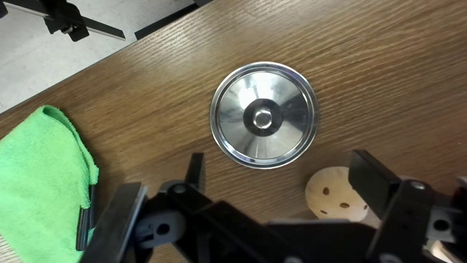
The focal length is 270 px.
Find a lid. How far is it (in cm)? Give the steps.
Position in the image: (263, 116)
Endpoints: (210, 115), (318, 115)
Size in pixels = 318 − 210 = 108 px
Physical size ≈ 9.8 cm
Distance from the camera = focal length × physical size / size in pixels = 270 × 9.8 / 108 = 24.5 cm
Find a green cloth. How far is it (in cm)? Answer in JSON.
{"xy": [49, 170], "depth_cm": 27.7}
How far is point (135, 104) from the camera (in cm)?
26.2
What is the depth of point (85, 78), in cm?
26.4
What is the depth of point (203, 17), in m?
0.237
